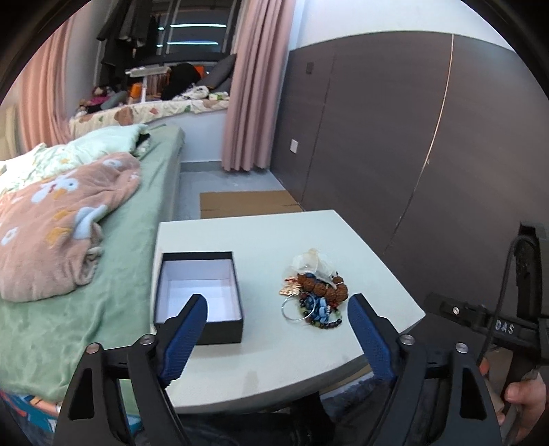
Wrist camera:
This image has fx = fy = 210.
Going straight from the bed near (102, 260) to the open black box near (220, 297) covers 24.6 centimeters.
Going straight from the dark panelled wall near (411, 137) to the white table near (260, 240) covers 66.6 centimeters.
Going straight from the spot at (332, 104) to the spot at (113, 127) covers 116.8 centimeters.
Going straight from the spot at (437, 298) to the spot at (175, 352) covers 19.4 centimeters.
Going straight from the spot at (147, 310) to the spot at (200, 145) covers 167.9 centimeters.
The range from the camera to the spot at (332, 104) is 96.8 centimeters.
